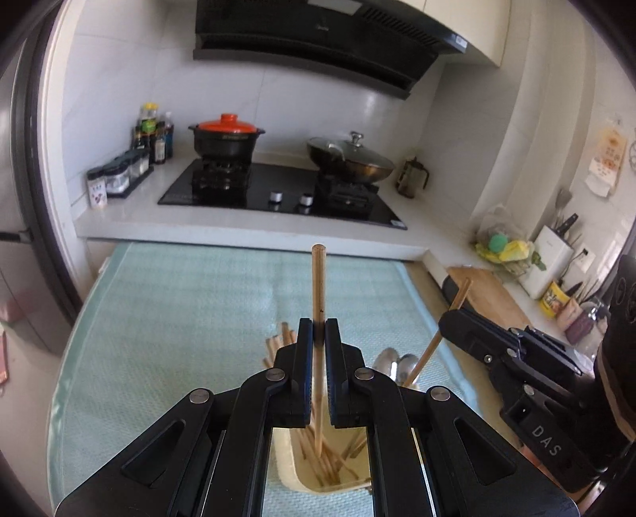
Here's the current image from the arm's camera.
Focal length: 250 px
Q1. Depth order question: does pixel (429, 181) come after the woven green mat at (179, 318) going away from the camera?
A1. Yep

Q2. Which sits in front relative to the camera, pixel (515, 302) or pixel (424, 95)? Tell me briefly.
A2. Pixel (515, 302), I think.

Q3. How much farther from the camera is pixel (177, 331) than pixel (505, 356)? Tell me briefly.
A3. Something like 10.7 in.

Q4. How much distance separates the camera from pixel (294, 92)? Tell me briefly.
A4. Pixel (294, 92) sits about 32.7 in away.

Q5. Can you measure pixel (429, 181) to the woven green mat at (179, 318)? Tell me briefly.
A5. Looks like 42.4 in.

